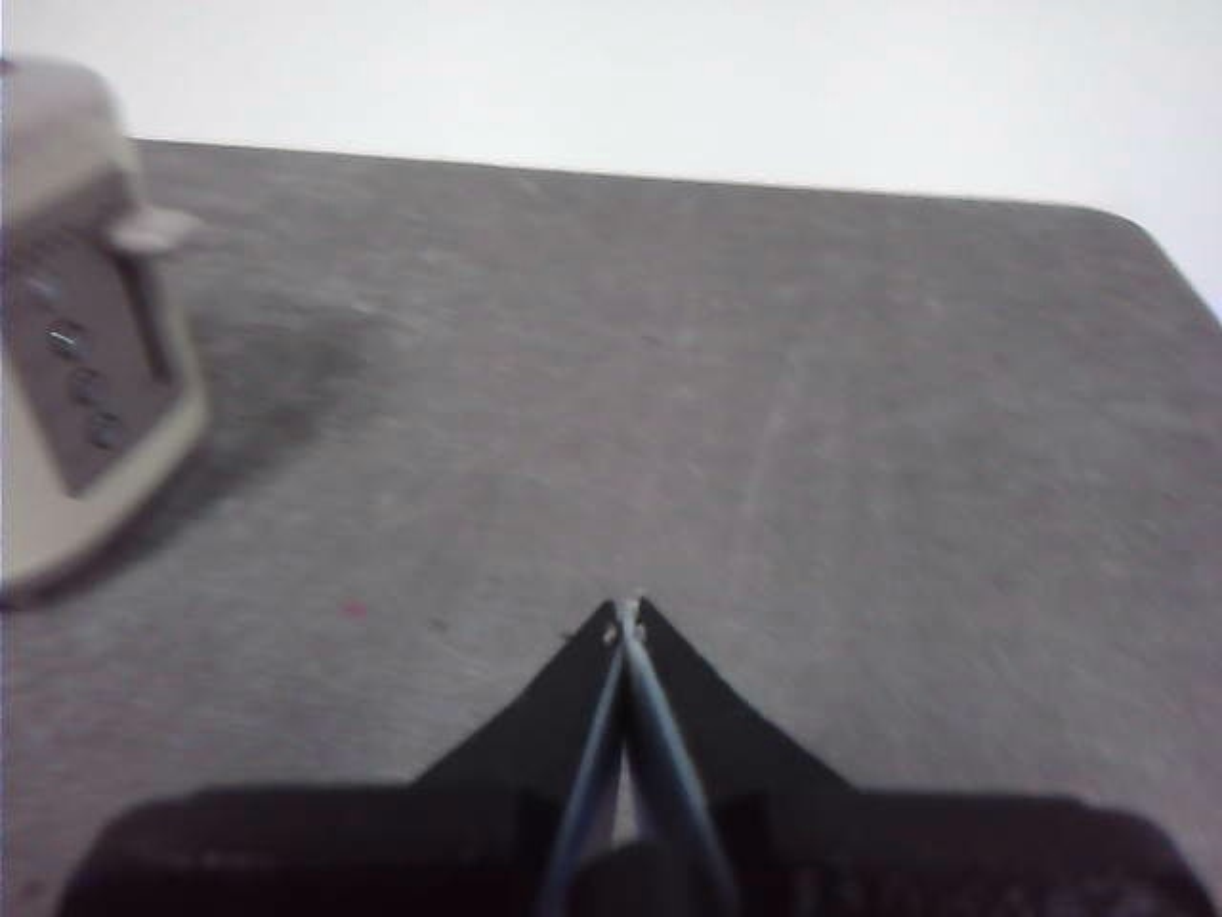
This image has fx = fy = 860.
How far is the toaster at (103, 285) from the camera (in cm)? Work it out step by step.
Real span ≈ 17.9 cm
Opposite edges: (103, 85), (103, 543)
Apparent span = 543 - 85 = 458 px
Depth = focal length × real span / apparent span = 860 × 17.9 / 458 = 33.6 cm
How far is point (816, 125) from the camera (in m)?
0.700
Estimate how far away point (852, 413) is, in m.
0.470
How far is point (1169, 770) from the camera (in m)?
0.302
